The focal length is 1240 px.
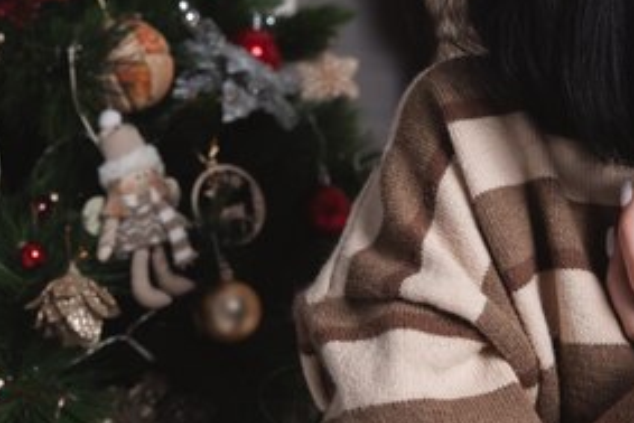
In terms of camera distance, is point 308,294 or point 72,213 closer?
point 308,294

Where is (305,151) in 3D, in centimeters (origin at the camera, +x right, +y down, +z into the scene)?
(-1, -6, 127)

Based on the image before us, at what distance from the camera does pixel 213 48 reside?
1176mm

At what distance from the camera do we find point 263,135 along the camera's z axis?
1.26 meters

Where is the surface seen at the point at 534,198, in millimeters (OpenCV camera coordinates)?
(131, -8, 744)

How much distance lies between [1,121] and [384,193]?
51 cm

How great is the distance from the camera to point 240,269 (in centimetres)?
127

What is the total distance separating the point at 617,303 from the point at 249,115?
2.06ft

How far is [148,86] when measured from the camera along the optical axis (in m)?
1.12

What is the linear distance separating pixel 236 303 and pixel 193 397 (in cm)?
19

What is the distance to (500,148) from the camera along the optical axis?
0.75 meters

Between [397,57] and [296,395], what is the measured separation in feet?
3.21

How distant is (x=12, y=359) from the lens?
107 cm

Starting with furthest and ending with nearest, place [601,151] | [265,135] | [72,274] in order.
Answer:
1. [265,135]
2. [72,274]
3. [601,151]

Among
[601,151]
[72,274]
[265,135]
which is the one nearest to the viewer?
[601,151]

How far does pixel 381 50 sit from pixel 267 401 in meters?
0.99

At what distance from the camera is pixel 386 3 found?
2.13 meters

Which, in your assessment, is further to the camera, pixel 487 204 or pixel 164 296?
pixel 164 296

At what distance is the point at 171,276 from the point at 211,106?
17 cm

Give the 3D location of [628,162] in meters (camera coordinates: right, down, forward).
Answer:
(0.18, -0.03, 0.72)

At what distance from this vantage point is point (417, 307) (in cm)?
70

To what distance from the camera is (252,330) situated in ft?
3.82

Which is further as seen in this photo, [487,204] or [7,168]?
[7,168]
